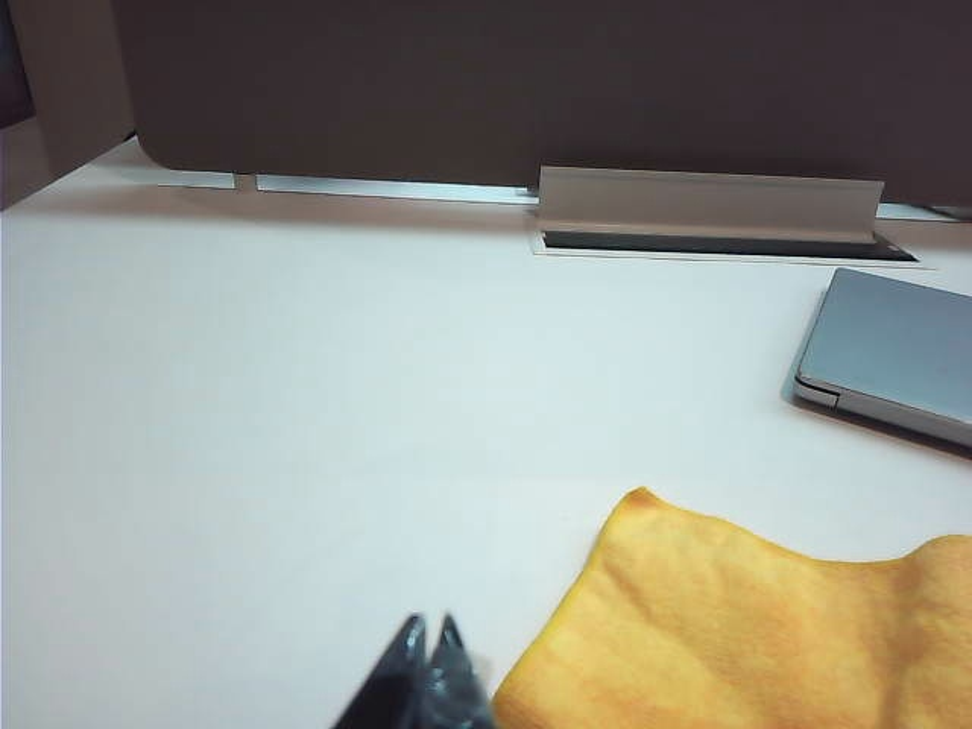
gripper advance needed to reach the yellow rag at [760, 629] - 12.0 cm
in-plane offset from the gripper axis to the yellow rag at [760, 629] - right: 10.8 cm / down: 13.8 cm
